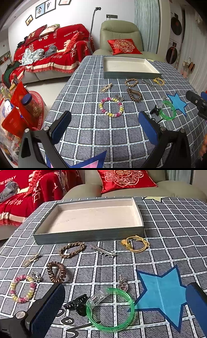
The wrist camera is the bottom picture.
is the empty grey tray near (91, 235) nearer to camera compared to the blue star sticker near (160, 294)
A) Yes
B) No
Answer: B
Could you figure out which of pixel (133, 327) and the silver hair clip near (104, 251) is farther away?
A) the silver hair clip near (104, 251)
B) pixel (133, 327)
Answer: A
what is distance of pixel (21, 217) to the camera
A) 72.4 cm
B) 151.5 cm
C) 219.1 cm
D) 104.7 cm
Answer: D
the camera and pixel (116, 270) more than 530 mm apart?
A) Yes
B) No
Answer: B
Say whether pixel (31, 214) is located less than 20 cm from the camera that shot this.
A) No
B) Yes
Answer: A
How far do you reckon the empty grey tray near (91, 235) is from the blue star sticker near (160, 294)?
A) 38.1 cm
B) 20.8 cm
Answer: B
